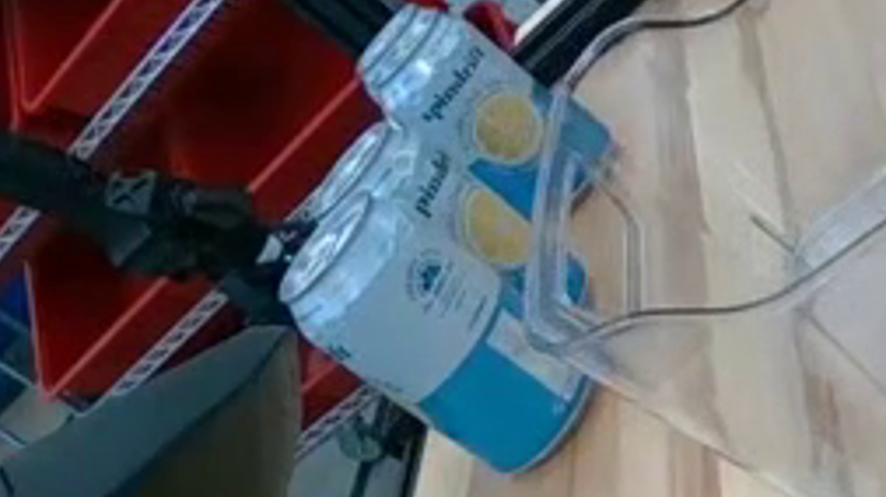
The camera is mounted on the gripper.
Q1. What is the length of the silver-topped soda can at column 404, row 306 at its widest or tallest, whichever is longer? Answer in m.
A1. 0.126 m

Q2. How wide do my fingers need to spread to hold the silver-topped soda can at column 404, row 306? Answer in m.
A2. 0.063 m

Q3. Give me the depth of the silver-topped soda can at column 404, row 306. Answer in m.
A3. 0.427 m

